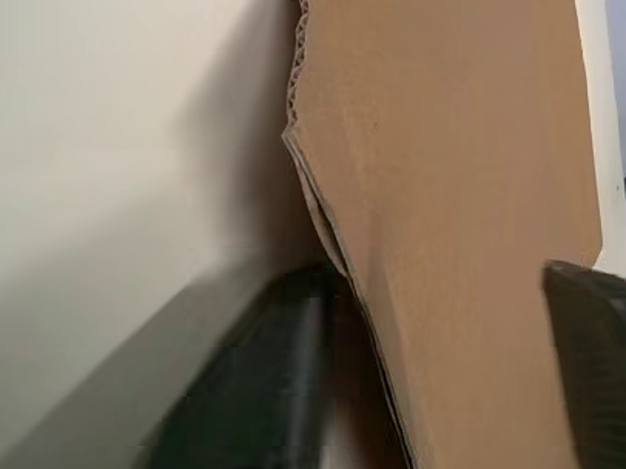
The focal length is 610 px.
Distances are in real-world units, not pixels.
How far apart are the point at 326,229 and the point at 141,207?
0.086 feet

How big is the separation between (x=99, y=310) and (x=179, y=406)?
0.02 metres

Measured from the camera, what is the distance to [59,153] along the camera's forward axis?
0.238ft

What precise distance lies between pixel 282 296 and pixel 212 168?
0.84 inches

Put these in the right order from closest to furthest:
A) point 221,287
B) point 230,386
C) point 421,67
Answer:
1. point 230,386
2. point 221,287
3. point 421,67

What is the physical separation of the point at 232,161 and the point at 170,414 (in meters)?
0.04

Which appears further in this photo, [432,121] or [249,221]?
[432,121]

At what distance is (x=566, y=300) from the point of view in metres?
0.08

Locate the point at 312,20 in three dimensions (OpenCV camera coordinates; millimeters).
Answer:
(0, -34, 97)

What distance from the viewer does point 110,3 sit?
7.7cm

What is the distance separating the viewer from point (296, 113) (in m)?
0.09

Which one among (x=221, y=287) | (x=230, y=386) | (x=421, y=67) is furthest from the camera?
(x=421, y=67)

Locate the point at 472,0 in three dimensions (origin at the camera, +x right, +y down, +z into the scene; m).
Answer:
(0.046, -0.068, 0.170)

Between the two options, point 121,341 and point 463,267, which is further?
point 463,267

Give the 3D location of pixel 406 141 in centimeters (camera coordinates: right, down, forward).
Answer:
(1.9, -1.9, 12.3)

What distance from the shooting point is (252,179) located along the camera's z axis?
9.5cm

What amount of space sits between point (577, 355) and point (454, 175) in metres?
0.07

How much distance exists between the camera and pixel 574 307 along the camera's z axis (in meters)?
0.08

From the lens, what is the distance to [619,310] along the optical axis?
70 millimetres

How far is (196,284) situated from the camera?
87 millimetres

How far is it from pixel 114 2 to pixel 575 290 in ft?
0.24

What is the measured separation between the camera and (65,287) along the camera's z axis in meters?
0.07

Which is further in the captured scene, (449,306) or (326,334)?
(449,306)
